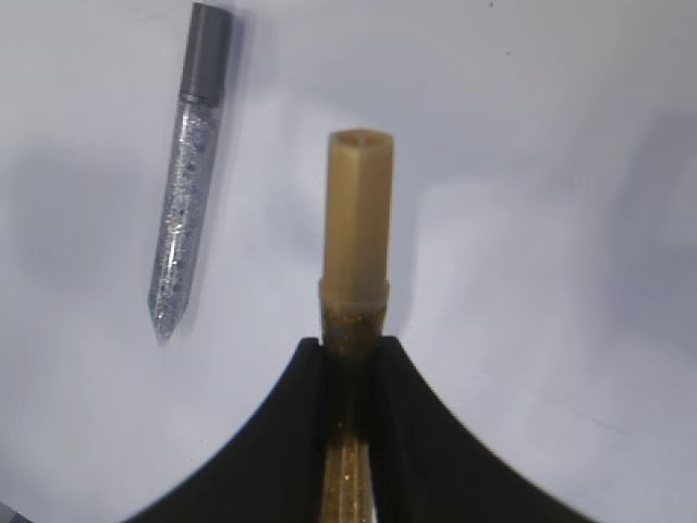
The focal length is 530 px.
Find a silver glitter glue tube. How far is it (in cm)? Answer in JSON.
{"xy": [187, 185], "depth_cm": 19.7}
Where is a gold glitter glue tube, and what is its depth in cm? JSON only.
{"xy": [358, 218], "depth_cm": 9.4}
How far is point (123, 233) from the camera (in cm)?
22.0
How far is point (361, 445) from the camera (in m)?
0.117
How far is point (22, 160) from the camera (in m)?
0.218
